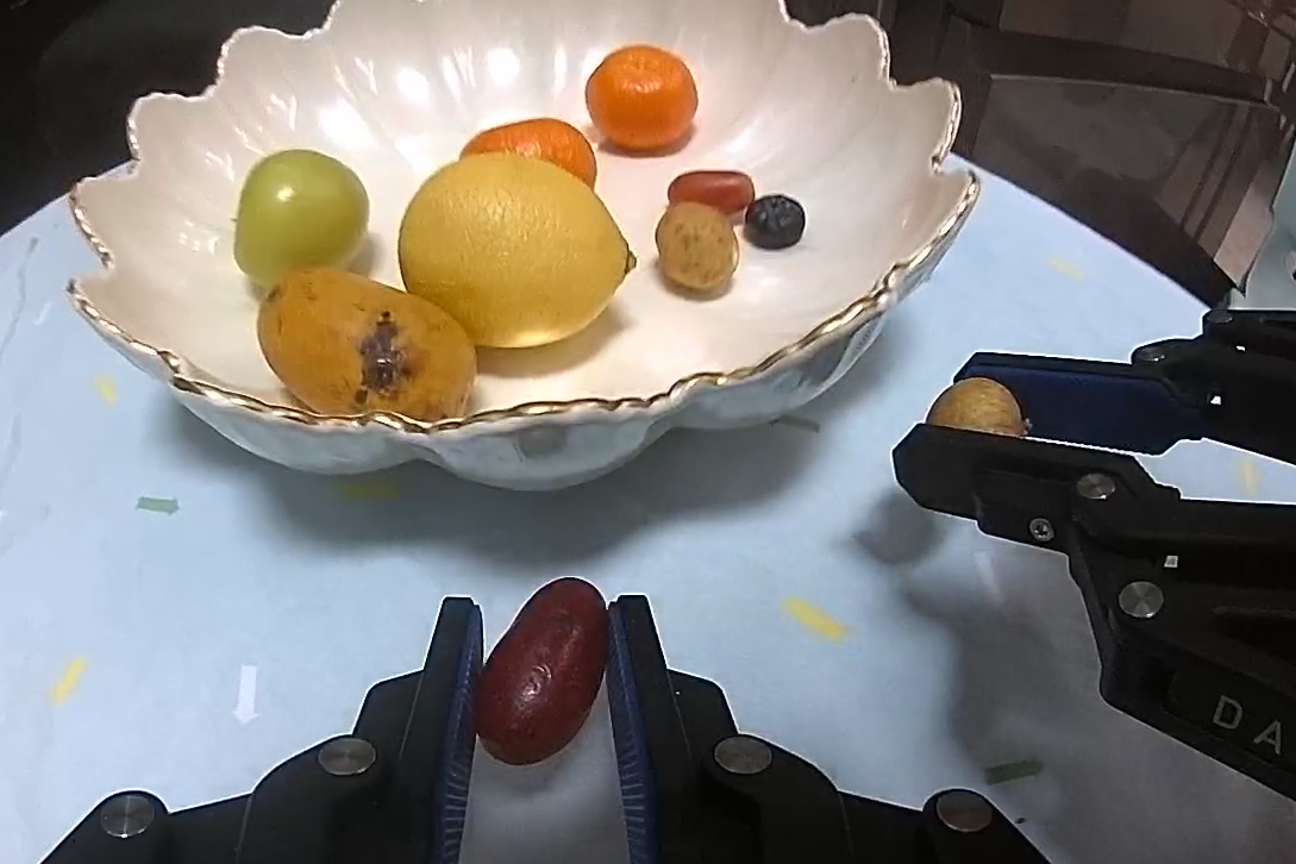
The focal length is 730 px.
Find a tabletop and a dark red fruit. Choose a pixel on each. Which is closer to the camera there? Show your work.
Tabletop: pixel (74, 576), depth ≈ 17.8 cm
Dark red fruit: pixel (540, 672), depth ≈ 11.0 cm
Compare the depths: 11.0 < 17.8
Closer: dark red fruit
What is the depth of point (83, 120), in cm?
43.6
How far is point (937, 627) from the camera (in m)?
0.154
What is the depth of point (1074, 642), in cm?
14.5
